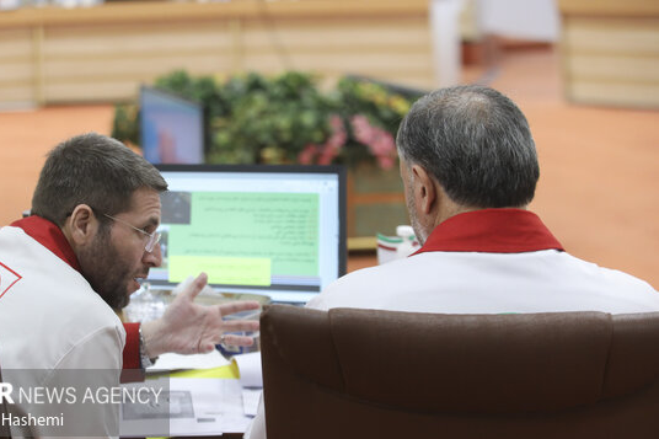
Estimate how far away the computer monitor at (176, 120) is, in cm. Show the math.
Edges: (157, 89), (157, 163)
Physical size ≈ 21.1 cm
Apparent size = 163 - 89 = 74 px
Focal length ≈ 3980 px
Depth = focal length × physical size / apparent size = 3980 × 21.1 / 74 = 1134.8 cm
